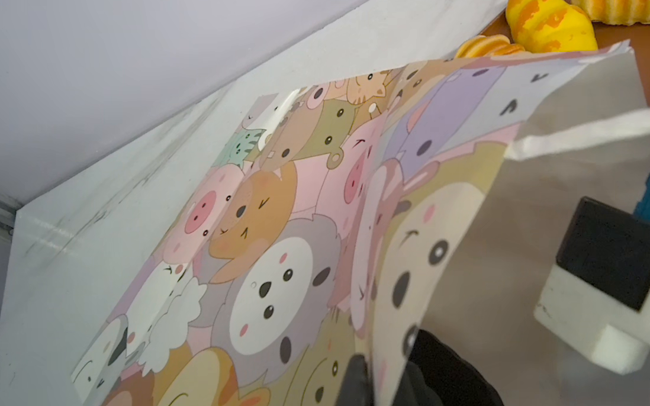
the point at [300, 58] depth from viewpoint (centimetres):
49.2
camera-nearest of the point at [485, 15] and the point at [18, 306]:
point at [485, 15]
lens-to-point at [15, 178] distance (centimetres):
56.6
measured depth of the point at [380, 267] (centimetres):
10.5
the point at [393, 357] depth value (centimetres):
8.2
distance camera to the point at [48, 378] (centimetres):
41.9
the point at [300, 58]–the point at [15, 178] distance (centimetres):
39.1
